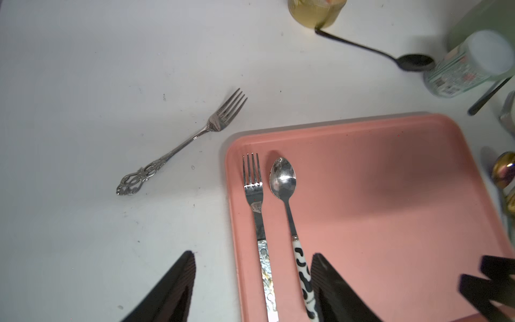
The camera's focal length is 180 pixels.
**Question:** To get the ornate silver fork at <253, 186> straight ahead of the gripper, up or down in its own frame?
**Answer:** down

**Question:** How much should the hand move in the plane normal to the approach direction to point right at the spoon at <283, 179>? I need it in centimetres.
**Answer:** 3.8 cm right and 4.2 cm down

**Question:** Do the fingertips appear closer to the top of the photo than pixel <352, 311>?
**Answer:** yes

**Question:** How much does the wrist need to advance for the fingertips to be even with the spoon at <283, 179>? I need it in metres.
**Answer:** 0.136 m

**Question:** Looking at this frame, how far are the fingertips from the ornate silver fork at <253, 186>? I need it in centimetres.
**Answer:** 14.8 cm

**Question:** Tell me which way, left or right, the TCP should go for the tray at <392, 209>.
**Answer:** right

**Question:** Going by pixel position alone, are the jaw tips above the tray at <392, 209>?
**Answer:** no

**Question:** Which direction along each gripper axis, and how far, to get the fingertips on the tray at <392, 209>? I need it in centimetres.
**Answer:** 19.7 cm right, 9.0 cm down and 13.5 cm forward

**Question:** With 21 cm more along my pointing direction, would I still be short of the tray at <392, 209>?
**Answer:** no

